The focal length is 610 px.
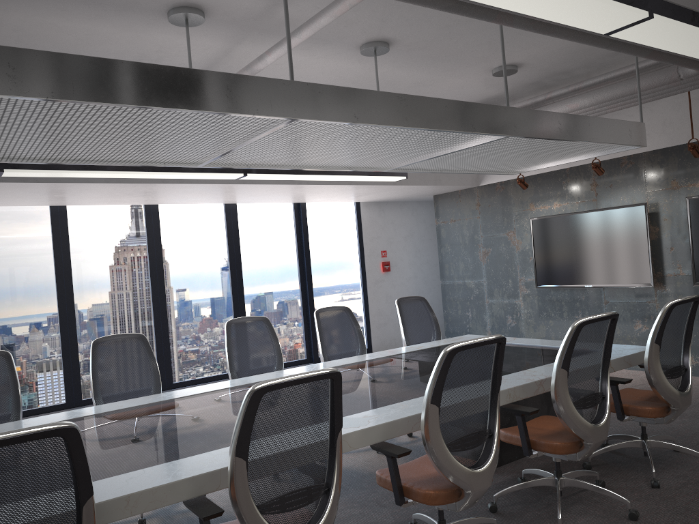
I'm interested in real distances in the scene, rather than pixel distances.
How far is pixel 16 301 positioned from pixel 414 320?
15.6ft

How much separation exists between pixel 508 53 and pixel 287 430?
4.46 m

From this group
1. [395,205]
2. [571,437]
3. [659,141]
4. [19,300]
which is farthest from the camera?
[395,205]

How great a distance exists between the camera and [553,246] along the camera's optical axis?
786cm

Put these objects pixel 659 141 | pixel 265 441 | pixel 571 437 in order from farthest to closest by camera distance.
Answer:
1. pixel 659 141
2. pixel 571 437
3. pixel 265 441

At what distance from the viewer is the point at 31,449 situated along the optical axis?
1777mm

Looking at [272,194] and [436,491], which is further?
[272,194]

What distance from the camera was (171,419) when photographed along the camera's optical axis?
3.45m

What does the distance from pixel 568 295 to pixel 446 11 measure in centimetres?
558

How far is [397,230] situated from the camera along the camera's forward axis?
34.4ft

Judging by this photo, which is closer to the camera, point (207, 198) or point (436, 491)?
point (436, 491)

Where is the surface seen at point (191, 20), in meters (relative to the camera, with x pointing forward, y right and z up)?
(4.16, -1.09, 1.66)

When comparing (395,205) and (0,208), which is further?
(395,205)

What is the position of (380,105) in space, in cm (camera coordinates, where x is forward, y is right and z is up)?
(336, 17, 87)

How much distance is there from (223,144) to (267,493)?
208cm

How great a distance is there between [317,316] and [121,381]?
1.78 metres

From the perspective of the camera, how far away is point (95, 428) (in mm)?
3371

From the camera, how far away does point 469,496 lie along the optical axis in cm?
279

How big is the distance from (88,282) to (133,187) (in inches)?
75.7

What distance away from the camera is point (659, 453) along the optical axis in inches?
171

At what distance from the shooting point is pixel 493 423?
2960 mm

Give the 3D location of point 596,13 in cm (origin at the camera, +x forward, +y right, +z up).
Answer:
(240, 98, 98)

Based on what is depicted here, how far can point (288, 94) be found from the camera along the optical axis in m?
3.02
